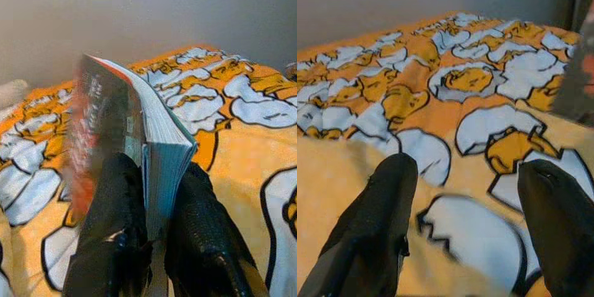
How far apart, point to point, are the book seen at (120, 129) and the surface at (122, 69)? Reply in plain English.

About 3.4 centimeters apart.

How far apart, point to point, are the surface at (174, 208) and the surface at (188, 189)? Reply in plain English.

About 0.6 centimeters apart.

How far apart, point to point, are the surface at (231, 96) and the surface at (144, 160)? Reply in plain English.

About 54.3 centimeters apart.

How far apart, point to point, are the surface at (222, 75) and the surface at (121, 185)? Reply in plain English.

About 70.3 centimeters apart.

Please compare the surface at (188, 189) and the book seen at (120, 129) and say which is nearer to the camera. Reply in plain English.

The surface at (188, 189) is the nearer one.

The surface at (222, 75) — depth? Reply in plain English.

About 70.4 centimeters from the camera.

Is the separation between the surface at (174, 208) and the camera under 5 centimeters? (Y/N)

N

